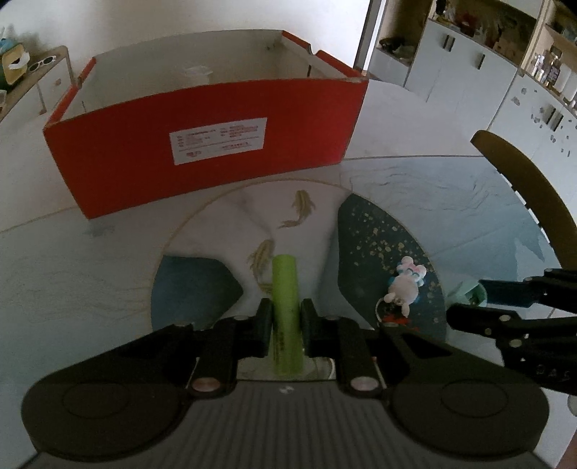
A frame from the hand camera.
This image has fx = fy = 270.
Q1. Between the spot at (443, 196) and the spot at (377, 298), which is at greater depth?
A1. spot at (443, 196)

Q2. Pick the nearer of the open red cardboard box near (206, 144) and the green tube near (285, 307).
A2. green tube

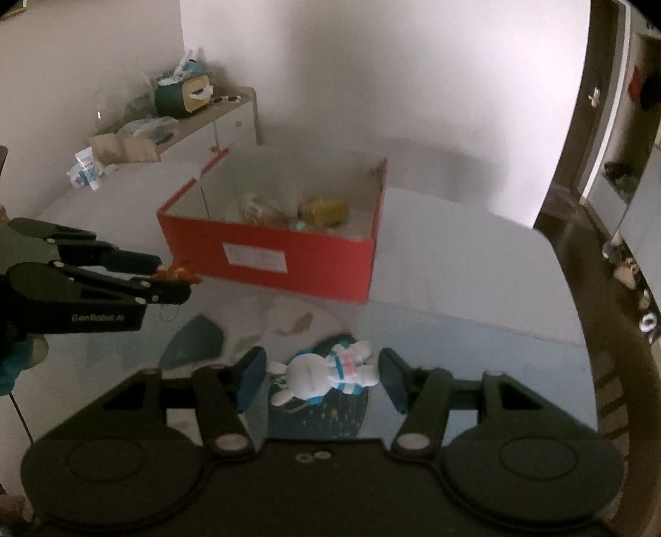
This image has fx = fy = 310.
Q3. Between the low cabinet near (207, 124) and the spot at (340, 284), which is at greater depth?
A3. low cabinet near (207, 124)

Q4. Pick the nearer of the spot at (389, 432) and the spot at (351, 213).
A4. spot at (389, 432)

